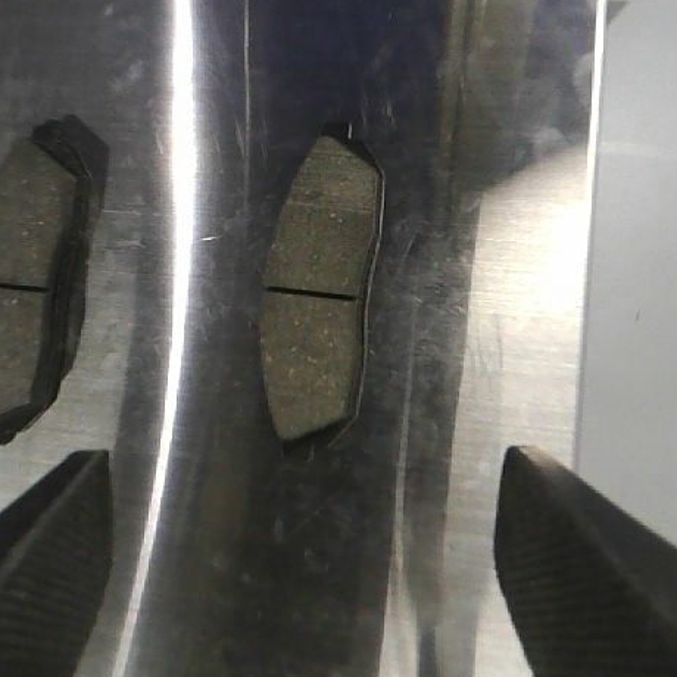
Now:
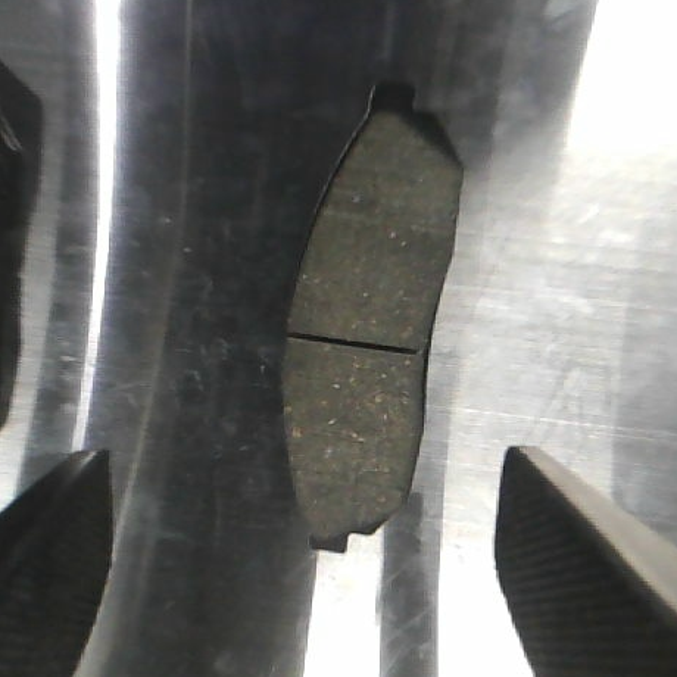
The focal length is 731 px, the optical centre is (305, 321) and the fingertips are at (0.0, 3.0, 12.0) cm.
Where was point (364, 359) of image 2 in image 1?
[315, 303]
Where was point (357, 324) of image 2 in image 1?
[310, 277]
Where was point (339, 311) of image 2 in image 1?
[297, 269]
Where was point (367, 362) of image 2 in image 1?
[317, 305]
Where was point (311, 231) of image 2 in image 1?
[279, 217]
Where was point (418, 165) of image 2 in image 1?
[348, 168]
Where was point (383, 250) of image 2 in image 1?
[326, 226]
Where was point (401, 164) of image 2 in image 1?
[336, 168]
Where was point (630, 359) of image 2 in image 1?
[513, 309]
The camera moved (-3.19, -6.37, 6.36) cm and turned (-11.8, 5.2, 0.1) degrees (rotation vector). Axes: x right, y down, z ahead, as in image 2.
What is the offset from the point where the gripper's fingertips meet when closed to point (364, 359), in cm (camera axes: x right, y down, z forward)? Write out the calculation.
In image 1: (315, 303)
Lens distortion: small
Corrected for the turn = (315, 303) rotated by (11.8, -5.2, -0.1) degrees = (248, 149)
Parallax in y = 149 - 359 = -210 px
Pixels from centre = 149 - 321 = -172 px
Depth = (focal length * move down - pixels from centre * move ahead) / parallax = (731 * (-6.37) - (-172) * 6.36) / (-210) = (-4656.47 - (-1093.92)) / (-210) = -3562.55 / (-210) = 17.0 cm
Right of the camera = (x - centre x) * depth / focal length = (364 - 305) * 17.0 / 731 = 1.4 cm
Down from the camera = (y - centre y) * depth / focal length = (359 - 321) * 17.0 / 731 = 0.9 cm
From the fingertips = (right, down, depth) - fingertips = (1.4, 0.9, 17.0) - (0.0, 3.0, 12.0) = (1.4, -2.1, 5.0) cm
Would closing now pinch that exact spot? no
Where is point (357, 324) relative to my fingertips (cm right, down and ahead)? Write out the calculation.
In image 1: (310, 277)
Lens distortion: small
Corrected for the turn = (310, 277) rotated by (11.8, -5.2, -0.1) degrees = (242, 121)
Parallax in y = 121 - 324 = -203 px
Pixels from centre = 121 - 321 = -200 px
Depth = (focal length * move down - pixels from centre * move ahead) / parallax = (731 * (-6.37) - (-200) * 6.36) / (-203) = (-4656.47 - (-1272)) / (-203) = -3384.47 / (-203) = 16.7 cm
Right of the camera = (x - centre x) * depth / focal length = (357 - 305) * 16.7 / 731 = 1.2 cm
Down from the camera = (y - centre y) * depth / focal length = (324 - 321) * 16.7 / 731 = 0.1 cm
From the fingertips = (right, down, depth) - fingertips = (1.2, 0.1, 16.7) - (0.0, 3.0, 12.0) = (1.2, -2.9, 4.7) cm
Would closing now pinch that exact spot? no
